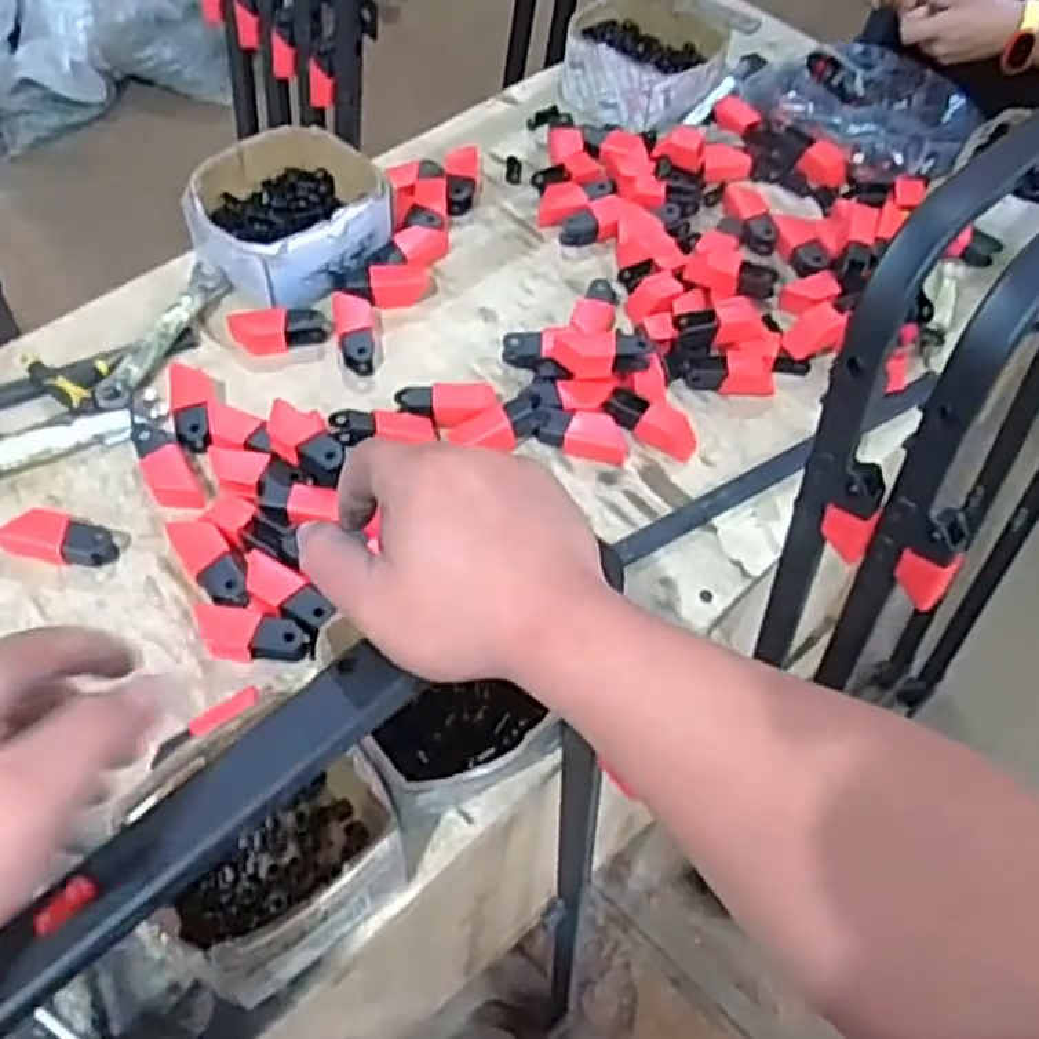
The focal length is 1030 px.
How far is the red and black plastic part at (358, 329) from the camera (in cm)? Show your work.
Endpoints: (352, 294), (358, 377)
Actual span ≈ 7.7 cm
Span in pixels = √((358 - 352)² + (377 - 294)²) = 83 px
Distance = focal length × actual span / span in pixels = 1030 × 7.7 / 83 = 95.6 cm
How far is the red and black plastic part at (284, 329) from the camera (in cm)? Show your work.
Endpoints: (229, 335), (330, 327)
Actual span ≈ 9.4 cm
Span in pixels = √((330 - 229)² + (335 - 327)²) = 101 px
Distance = focal length × actual span / span in pixels = 1030 × 9.4 / 101 = 95.9 cm
